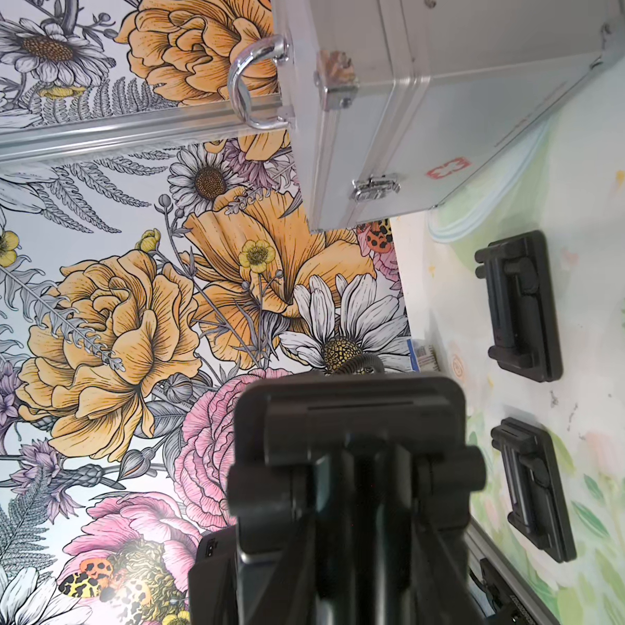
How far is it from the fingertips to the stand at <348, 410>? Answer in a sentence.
The straight-line distance between the gripper tips and the stand at <348, 410> is 1.3 inches.
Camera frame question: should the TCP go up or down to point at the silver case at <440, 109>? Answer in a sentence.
Aiming the end effector at the silver case at <440, 109> requires, in the camera image, a move up.
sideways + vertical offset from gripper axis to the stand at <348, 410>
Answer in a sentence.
To center the stand at <348, 410> on the tool axis, the gripper moves 0.2 inches left and 1.2 inches up.
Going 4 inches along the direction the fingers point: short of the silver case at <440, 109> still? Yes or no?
Yes
